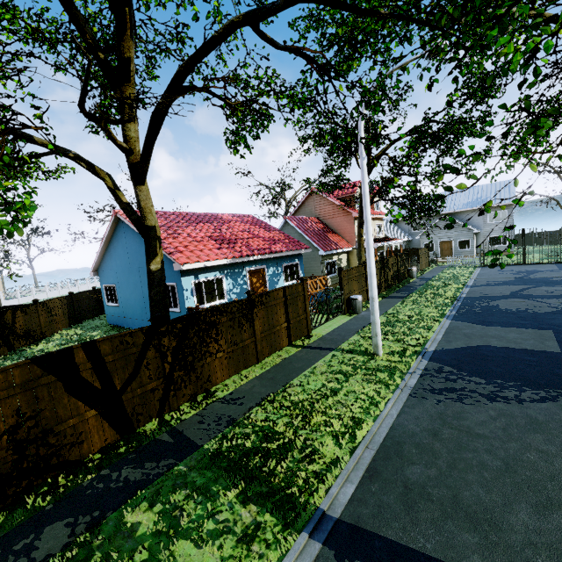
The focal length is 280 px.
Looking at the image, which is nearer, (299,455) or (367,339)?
(299,455)

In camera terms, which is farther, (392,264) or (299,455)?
(392,264)

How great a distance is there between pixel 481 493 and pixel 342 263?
2222 centimetres

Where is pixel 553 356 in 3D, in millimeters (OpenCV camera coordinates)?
(8232, 2267, 8484)

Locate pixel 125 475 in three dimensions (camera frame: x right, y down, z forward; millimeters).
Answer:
(-3020, 3769, 5445)

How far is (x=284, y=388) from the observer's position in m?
8.16

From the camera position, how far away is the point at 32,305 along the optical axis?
1655 cm

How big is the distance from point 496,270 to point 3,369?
31.9 metres

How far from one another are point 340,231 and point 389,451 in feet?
76.5

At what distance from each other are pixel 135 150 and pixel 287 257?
1251 cm

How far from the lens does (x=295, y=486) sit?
4.79 meters

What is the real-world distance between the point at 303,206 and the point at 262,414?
25.0 metres

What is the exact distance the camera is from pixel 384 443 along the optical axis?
5738 mm

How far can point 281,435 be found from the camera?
6121 mm

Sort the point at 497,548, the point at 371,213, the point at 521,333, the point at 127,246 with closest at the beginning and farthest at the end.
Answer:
the point at 497,548, the point at 521,333, the point at 127,246, the point at 371,213

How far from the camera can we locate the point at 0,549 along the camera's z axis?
14.1 ft

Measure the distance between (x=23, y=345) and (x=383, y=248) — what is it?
3157cm

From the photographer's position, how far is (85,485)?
5340mm

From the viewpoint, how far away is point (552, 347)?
29.8 ft

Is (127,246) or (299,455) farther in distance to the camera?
(127,246)

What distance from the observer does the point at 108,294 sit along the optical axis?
18656mm

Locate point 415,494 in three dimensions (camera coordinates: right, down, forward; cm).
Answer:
(215, 342, 449)

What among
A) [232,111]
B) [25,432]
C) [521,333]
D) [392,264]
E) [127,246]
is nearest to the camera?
[25,432]
